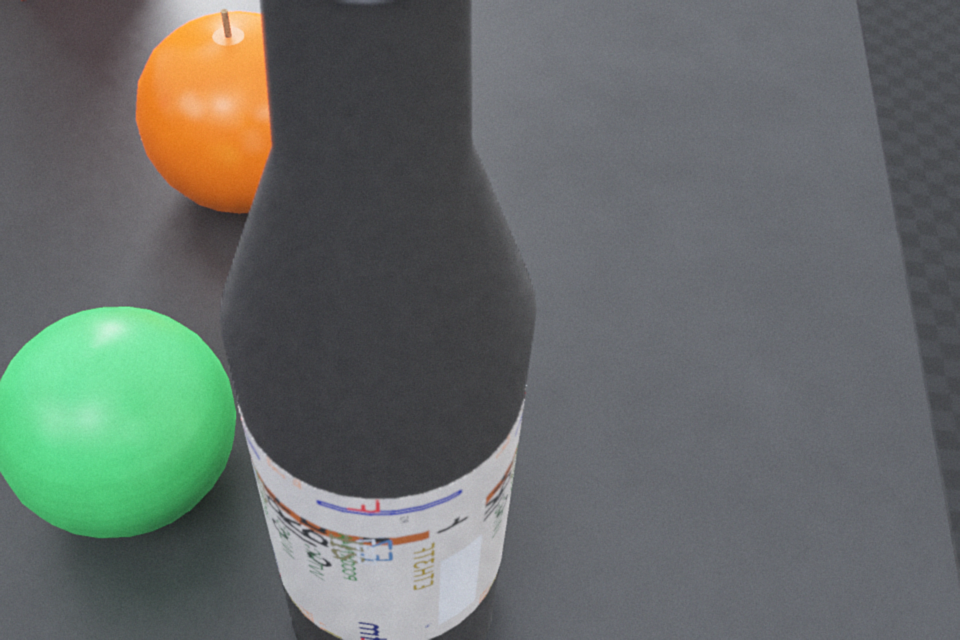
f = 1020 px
Of the pair the ball seen at [114, 422] and pixel [298, 416], the one farther out is the ball seen at [114, 422].
Between pixel [413, 171] and pixel [480, 111], the one more in the foreground is pixel [413, 171].
The distance from the camera to pixel [47, 615] is 294 millimetres.
